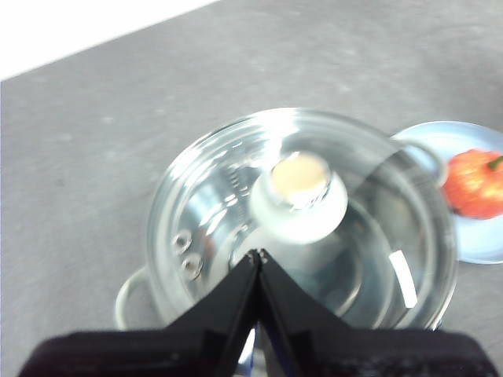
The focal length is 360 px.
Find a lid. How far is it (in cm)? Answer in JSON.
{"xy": [338, 186], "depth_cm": 25.4}
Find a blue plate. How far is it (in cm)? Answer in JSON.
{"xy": [449, 137], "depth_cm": 48.0}
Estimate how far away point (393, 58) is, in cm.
59.0
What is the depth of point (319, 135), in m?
0.353
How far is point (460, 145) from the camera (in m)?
0.475
